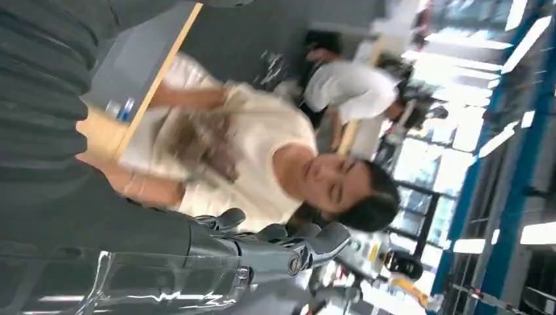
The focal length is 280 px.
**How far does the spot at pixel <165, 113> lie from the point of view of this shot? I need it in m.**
~0.909 m

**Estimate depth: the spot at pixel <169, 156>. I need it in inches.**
~35.7 in

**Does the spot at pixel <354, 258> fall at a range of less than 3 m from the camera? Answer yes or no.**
Yes

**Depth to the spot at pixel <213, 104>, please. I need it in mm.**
~946 mm

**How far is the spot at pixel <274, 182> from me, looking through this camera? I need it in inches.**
~31.5 in

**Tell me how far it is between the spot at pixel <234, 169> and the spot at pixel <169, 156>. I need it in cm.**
~23.9 cm

